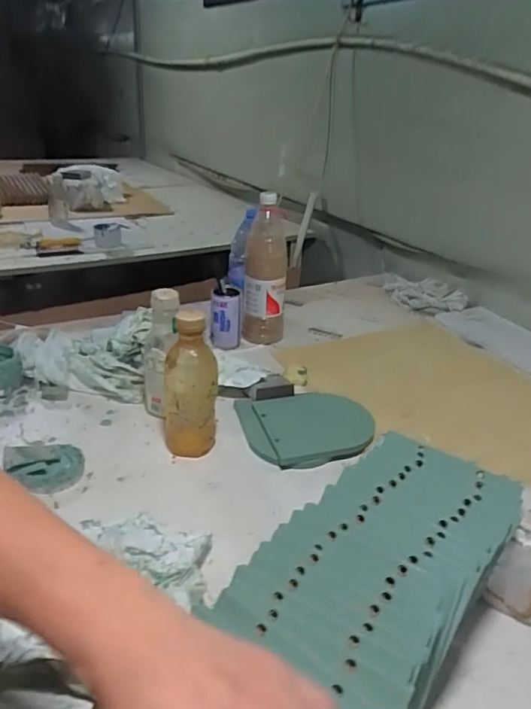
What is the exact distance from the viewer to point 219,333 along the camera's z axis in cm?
113.3

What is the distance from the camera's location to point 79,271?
1.67 meters

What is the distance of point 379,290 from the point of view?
4.897ft

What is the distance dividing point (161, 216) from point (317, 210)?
62.3 cm

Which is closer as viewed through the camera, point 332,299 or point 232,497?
point 232,497

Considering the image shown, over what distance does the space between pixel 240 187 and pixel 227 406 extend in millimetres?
1829

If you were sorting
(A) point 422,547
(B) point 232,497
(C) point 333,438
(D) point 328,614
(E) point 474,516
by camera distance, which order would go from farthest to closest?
(C) point 333,438 > (B) point 232,497 > (E) point 474,516 > (A) point 422,547 > (D) point 328,614

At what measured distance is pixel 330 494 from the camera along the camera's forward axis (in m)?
0.52

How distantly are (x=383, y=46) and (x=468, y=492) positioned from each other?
133.8 centimetres

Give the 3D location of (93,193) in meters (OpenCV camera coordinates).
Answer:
(-0.709, -0.662, 2.184)

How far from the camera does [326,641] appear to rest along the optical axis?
38.2cm

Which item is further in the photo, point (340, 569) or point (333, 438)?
point (333, 438)

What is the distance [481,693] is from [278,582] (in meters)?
0.24

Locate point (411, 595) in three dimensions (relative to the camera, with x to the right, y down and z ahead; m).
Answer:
(0.115, 0.190, 0.417)

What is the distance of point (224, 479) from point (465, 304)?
90.2 centimetres

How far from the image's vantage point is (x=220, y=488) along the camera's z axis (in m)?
0.72

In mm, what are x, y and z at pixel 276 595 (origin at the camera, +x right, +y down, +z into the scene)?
(8, 188, 412)

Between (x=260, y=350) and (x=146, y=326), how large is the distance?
0.27 m

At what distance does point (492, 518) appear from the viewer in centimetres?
50.6

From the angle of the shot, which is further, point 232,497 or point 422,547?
point 232,497

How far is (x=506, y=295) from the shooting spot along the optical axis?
1.29m

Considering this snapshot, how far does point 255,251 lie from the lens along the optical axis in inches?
45.59

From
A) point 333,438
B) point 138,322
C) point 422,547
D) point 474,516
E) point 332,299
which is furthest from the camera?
point 332,299
